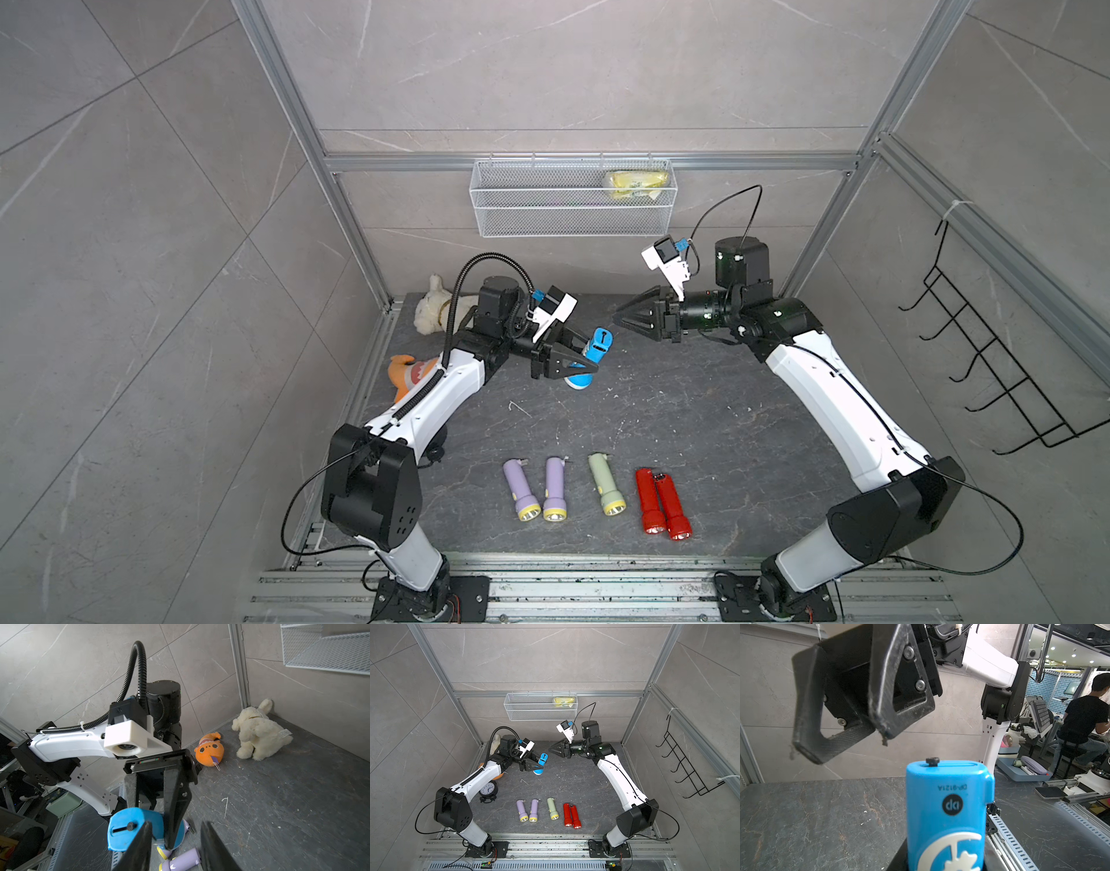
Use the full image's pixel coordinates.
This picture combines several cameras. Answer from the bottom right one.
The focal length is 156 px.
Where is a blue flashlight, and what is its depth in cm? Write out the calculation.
Pixel: (945, 816)
Edges: (907, 830), (985, 830)
Apparent span = 985 - 907 = 78 px
Real span ≈ 3.2 cm
Distance from the camera = focal length × real span / apparent span = 156 × 3.2 / 78 = 6.4 cm
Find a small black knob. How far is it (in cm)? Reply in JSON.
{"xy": [931, 761], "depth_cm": 6.5}
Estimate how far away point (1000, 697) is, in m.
0.369
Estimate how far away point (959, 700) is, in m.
0.733
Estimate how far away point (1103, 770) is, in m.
0.827
